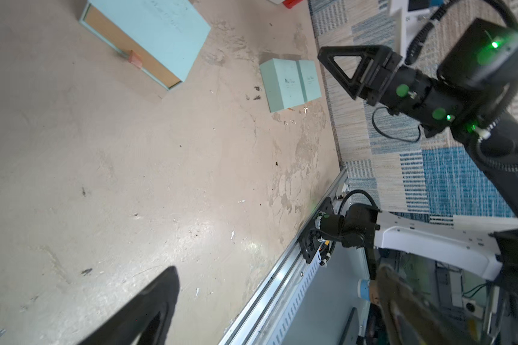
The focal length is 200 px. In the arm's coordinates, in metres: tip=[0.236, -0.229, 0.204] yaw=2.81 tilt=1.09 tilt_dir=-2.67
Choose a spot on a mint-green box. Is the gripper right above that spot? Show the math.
Mint-green box: at (279, 71)
Going straight down, the gripper lands at: (134, 238)
Error right in the image ~ 0.187 m
Error up in the image ~ 0.262 m
Image right, in the arm's axes = (cos(yaw), sin(yaw)) = (cos(2.81), sin(2.81)) = (-0.946, 0.326)
Image up, in the arm's axes = (-sin(yaw), cos(yaw)) = (-0.326, -0.946)
Move = error right * image right + error up * image up = 0.187 * (-0.946, 0.326) + 0.262 * (-0.326, -0.946) = (-0.262, -0.187) m
Target = tip + move = (0.236, -0.229) + (-0.262, -0.187) = (-0.026, -0.416) m
Distance to move = sqrt((-0.262)**2 + (-0.187)**2) = 0.322 m
Lined up (within 0.02 m)? 0.322 >= 0.02, so no
